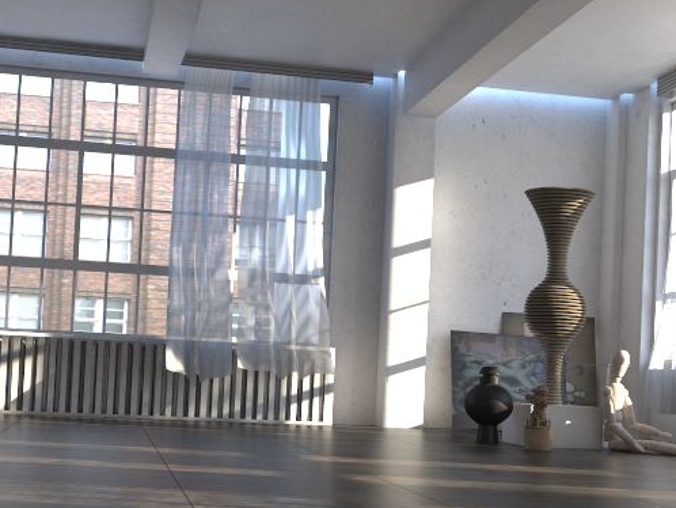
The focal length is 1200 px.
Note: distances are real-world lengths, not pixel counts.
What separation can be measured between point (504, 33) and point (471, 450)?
3.49m

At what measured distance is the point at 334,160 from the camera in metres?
13.8

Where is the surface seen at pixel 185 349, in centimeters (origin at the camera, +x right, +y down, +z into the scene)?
(-161, 101, 1269)

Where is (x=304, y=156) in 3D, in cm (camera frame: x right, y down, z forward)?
(-37, -108, 1355)

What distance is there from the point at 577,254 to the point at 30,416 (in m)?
6.54

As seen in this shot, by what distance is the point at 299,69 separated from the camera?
13529mm

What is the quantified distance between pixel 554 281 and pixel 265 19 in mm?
3808

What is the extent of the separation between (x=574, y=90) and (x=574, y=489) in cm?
856

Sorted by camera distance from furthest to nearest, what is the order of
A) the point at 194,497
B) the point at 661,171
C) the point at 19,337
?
the point at 661,171, the point at 19,337, the point at 194,497

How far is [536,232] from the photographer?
14.2m

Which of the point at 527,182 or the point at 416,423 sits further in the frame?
the point at 527,182

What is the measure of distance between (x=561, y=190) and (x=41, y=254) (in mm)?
5726

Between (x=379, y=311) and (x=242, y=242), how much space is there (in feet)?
5.88

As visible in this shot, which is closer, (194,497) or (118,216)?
(194,497)

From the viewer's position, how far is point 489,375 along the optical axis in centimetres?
1068

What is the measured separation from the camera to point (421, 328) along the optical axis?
13.4 meters

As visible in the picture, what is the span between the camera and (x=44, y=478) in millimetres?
5519

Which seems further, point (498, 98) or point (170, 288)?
point (498, 98)

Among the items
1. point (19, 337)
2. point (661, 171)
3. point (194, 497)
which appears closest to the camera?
point (194, 497)

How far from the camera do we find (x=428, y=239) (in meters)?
13.6

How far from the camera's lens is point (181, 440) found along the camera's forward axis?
29.6 ft

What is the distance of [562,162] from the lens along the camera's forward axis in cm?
1435

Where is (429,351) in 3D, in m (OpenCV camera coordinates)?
(1.06, 1.12, 13.83)
